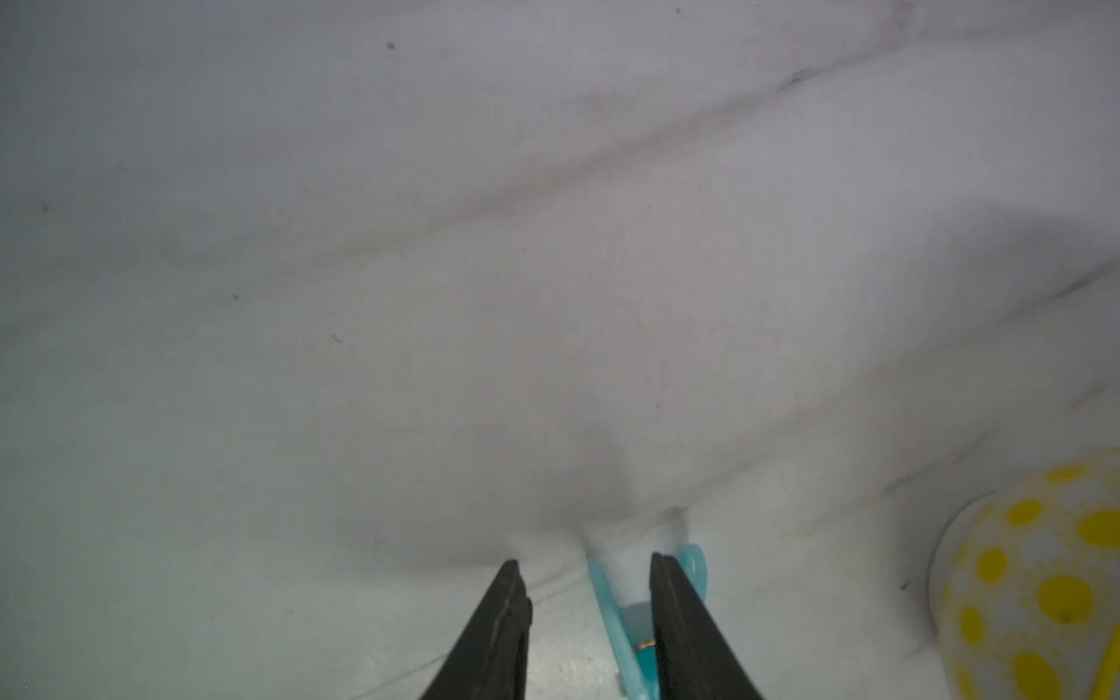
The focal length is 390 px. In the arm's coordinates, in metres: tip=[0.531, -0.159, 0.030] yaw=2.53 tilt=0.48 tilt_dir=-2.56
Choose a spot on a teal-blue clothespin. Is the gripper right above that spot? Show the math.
Teal-blue clothespin: pixel (636, 660)
Where the gripper would land: (567, 546)
Gap right in the image ≈ 0.019 m
Gap up in the image ≈ -0.031 m
Image right, in the arm's axes = (cos(yaw), sin(yaw)) = (cos(2.53), sin(2.53)) = (-0.819, 0.574)
Image up, in the arm's axes = (-sin(yaw), cos(yaw)) = (-0.574, -0.819)
Move = gap right × image right + gap up × image up = 0.019 × (-0.819, 0.574) + (-0.031) × (-0.574, -0.819) = (0.002, 0.036) m
New position = tip + move = (0.531, -0.159) + (0.002, 0.036) = (0.533, -0.123) m
Distance to move = √(0.002² + 0.036²) = 0.036 m
Lined up (within 0.02 m)? 0.036 ≥ 0.02, so no
